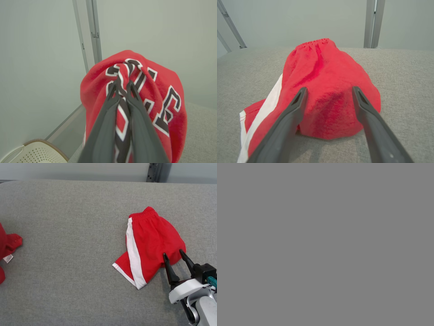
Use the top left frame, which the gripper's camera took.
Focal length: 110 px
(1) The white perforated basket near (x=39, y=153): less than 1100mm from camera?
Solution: Yes.
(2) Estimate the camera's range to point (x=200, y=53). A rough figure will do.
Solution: 48cm.
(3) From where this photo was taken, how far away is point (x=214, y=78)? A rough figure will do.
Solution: 49cm.
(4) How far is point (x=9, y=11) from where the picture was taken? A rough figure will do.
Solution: 37cm.
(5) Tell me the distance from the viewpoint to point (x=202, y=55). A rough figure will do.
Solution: 48cm.
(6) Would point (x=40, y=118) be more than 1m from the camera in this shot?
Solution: No.
